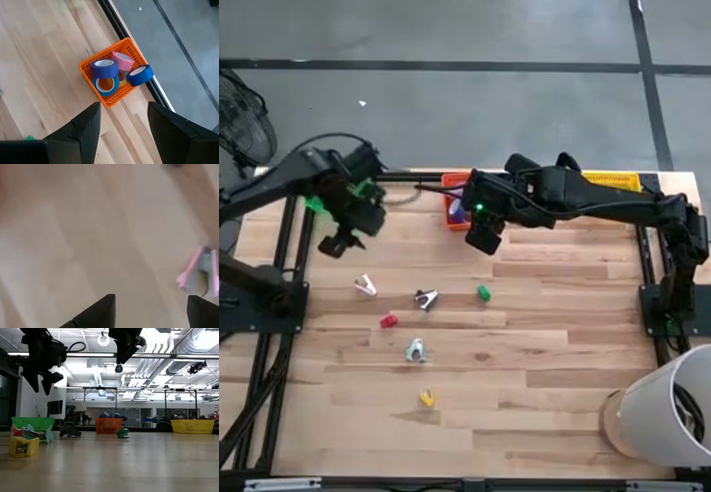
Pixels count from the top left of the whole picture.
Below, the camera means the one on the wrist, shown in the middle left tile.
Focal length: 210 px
Measured sideways from the fingers, the position of the pink stapler remover seen at (202, 273) is 3 inches to the right.
Ignoring sideways offset, the pink stapler remover seen at (202, 273) is ahead of the fingertips along the gripper's pointing direction by 5 inches.
